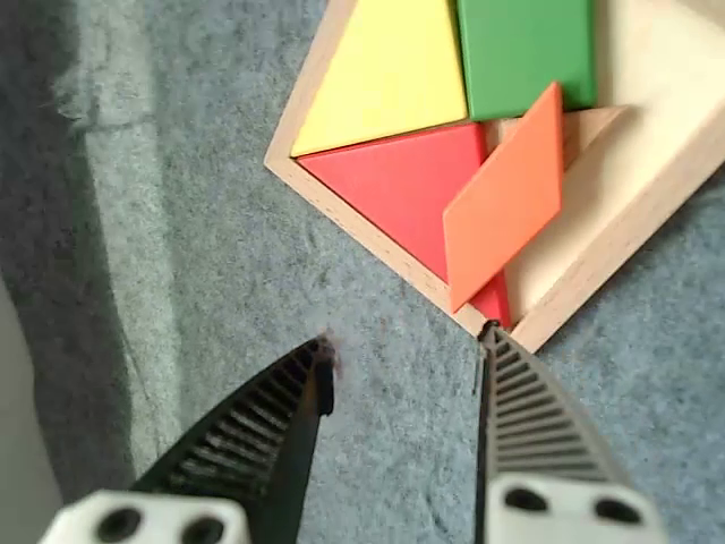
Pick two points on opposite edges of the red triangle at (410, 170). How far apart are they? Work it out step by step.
Actual size ~ 4.2 cm
Edge pixels: (371, 220), (446, 127)
Apparent size = sqrt((446 - 371)**2 + (220 - 127)**2) = 119 px
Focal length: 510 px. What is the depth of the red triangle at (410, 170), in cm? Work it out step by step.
Depth = focal length * actual size / apparent size = 510 * 4.2 / 119 = 18.0 cm
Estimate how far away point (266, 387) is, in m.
0.108
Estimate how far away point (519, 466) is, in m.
0.082
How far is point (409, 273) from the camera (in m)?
0.184
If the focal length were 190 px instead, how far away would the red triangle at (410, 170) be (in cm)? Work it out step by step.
Depth = focal length * actual size / apparent size = 190 * 4.2 / 119 = 6.7 cm
